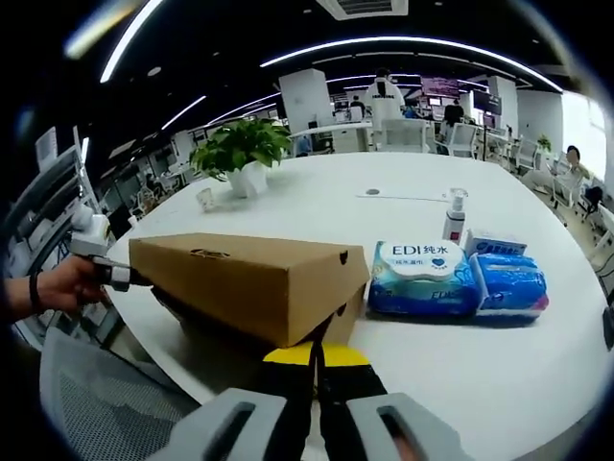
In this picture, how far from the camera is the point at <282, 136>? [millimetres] 656 mm
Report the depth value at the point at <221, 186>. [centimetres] 101.8 cm
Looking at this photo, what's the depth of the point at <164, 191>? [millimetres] 4038 mm
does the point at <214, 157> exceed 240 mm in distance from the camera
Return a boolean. true
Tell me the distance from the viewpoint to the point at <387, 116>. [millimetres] 2063 mm
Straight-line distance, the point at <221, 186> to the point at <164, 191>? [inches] 184.5 in
